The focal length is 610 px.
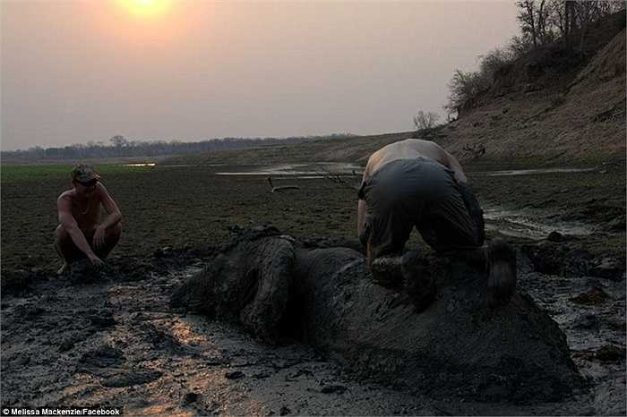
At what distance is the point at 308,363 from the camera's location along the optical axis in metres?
4.35

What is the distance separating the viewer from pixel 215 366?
4500mm

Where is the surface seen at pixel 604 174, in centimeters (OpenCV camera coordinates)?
(730, -84, 1541)

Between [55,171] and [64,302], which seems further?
[55,171]

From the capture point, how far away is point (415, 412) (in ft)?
10.9

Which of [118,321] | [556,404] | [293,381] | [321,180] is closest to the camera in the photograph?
[556,404]

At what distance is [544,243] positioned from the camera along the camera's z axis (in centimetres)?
817

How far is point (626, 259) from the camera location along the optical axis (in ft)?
22.1

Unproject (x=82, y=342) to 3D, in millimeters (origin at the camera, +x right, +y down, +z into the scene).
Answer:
(-1934, 1123, 5145)

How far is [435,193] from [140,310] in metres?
3.64

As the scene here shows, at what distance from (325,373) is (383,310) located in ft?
2.08

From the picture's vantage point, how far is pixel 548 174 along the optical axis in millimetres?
18125

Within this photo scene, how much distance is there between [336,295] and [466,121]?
3522 centimetres

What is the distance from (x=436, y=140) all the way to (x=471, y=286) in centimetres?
3428

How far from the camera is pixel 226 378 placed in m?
4.23

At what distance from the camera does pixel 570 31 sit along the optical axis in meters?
40.2

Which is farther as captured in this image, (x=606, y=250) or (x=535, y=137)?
(x=535, y=137)

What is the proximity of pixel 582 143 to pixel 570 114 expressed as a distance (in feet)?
15.6

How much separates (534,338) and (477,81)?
60.1 m

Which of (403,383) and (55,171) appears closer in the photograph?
(403,383)

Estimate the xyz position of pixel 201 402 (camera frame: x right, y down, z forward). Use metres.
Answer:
(-0.70, 1.21, 3.84)

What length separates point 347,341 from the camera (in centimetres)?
408

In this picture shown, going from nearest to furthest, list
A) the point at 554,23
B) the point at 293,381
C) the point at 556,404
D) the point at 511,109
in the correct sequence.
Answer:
the point at 556,404, the point at 293,381, the point at 511,109, the point at 554,23
